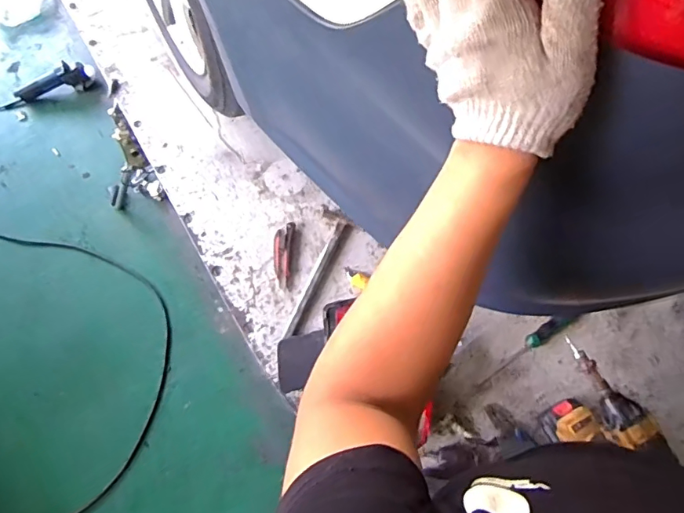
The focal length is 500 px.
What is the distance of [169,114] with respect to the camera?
1240 mm

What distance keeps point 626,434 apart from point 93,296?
1.547 metres

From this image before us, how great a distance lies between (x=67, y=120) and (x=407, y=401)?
1.935 meters

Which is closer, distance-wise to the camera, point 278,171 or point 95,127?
point 278,171

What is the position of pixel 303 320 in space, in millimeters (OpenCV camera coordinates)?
(-84, 137, 1047)

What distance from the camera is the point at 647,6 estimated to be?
291 mm

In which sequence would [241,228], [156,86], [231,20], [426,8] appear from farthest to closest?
[156,86]
[241,228]
[231,20]
[426,8]

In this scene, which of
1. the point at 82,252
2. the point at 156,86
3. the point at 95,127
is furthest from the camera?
the point at 95,127

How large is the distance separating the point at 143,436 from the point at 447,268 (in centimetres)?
137.4

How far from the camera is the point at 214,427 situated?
1.540 m

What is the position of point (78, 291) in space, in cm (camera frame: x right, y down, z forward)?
(-89.4, 12.0, 162.8)

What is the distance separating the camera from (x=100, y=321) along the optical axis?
5.330ft

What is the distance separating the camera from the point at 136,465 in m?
1.409

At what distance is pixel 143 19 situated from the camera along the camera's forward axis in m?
1.349

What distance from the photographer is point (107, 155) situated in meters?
1.816

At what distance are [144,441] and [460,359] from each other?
99.1cm

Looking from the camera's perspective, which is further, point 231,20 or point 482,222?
point 231,20

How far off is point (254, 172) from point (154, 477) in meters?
0.961

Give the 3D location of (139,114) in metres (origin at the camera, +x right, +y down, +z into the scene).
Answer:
(-0.512, -0.356, 1.244)

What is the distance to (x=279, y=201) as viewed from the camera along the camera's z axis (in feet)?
3.798

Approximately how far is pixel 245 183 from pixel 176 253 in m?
0.616

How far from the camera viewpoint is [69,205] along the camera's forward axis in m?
1.720
